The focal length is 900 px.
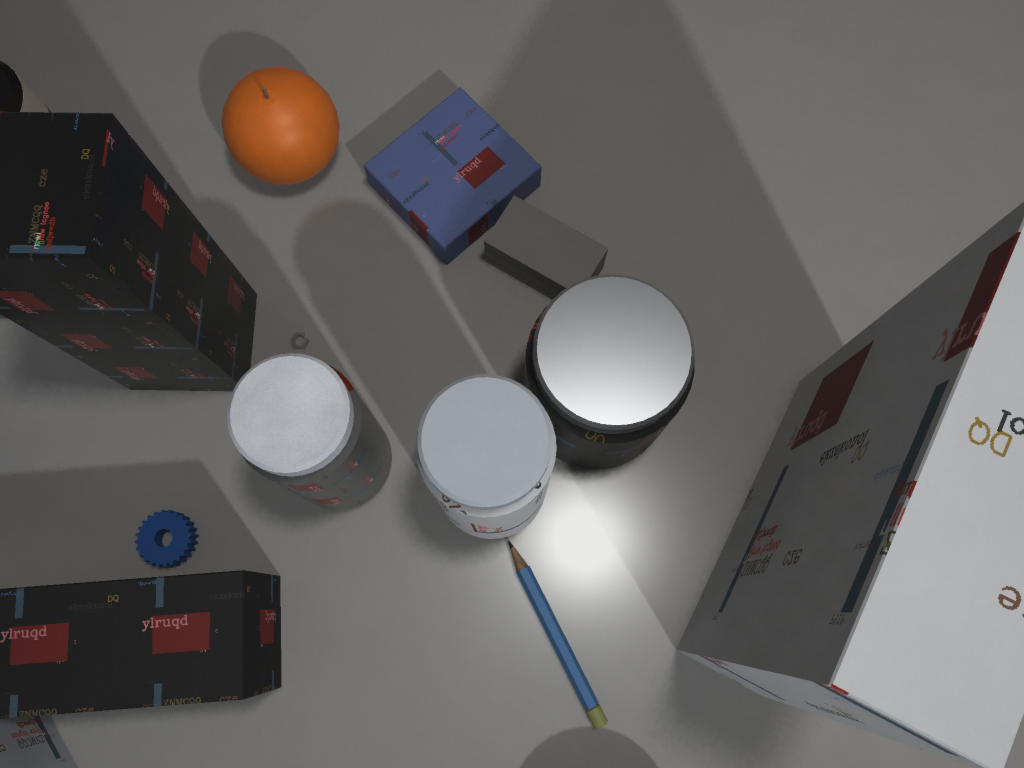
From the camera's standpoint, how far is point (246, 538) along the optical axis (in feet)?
1.78

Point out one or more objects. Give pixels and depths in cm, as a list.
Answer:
- box (115, 259): 37.5 cm

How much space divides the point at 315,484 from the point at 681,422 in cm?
23.7

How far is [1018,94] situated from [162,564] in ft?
2.09

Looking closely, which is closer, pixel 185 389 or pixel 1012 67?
pixel 185 389

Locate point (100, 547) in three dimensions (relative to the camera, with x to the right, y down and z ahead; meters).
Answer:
(-0.248, 0.099, 0.543)

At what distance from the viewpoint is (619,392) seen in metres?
0.45

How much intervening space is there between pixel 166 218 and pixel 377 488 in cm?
19.6

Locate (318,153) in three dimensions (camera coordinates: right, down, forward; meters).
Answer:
(-0.121, -0.144, 0.561)

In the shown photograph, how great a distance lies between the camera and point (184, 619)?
0.46 meters

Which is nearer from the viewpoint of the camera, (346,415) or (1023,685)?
(1023,685)

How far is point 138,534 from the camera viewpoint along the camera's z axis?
1.745 feet

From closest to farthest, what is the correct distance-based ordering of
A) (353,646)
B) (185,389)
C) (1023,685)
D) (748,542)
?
1. (1023,685)
2. (748,542)
3. (353,646)
4. (185,389)

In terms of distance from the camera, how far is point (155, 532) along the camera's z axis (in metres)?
0.53

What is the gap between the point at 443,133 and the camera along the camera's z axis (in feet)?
1.90

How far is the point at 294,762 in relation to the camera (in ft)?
1.68

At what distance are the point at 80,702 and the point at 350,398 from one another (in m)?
0.20

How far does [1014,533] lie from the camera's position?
0.28 metres
